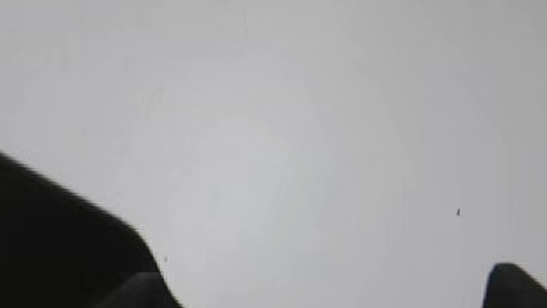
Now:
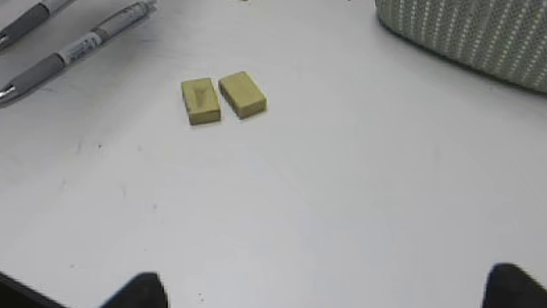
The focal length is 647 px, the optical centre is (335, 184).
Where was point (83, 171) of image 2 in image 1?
[83, 37]
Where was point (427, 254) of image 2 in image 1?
[453, 135]
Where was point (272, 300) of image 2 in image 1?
[288, 183]
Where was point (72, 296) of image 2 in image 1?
[80, 176]
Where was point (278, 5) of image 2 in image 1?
out of view
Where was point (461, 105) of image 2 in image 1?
out of view
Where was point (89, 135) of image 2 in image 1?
out of view
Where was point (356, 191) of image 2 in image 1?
[379, 63]
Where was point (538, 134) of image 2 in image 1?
out of view
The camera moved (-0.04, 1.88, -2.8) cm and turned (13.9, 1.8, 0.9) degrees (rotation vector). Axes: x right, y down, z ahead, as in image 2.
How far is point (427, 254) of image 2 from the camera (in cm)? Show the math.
In image 1: (453, 135)
Lens distortion: small
Corrected for the turn = (453, 135) rotated by (-13.9, -1.8, -0.9) degrees = (434, 291)
Shift in y = 291 - 254 = 37 px
Pixels from centre = 291 - 184 = 107 px
Depth = (focal length × move down - pixels from centre × move ahead) / shift = (647 × 1.88 - 107 × (-2.8)) / 37 = (1216.36 - (-299.6)) / 37 = 1515.96 / 37 = 41.0 cm
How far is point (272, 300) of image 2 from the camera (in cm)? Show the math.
In image 1: (288, 183)
Lens distortion: small
Corrected for the turn = (288, 183) rotated by (-13.9, -1.8, -0.9) degrees = (267, 344)
Shift in y = 344 - 300 = 44 px
Pixels from centre = 344 - 184 = 160 px
Depth = (focal length × move down - pixels from centre × move ahead) / shift = (647 × 1.88 - 160 × (-2.8)) / 44 = (1216.36 - (-448)) / 44 = 1664.36 / 44 = 37.8 cm
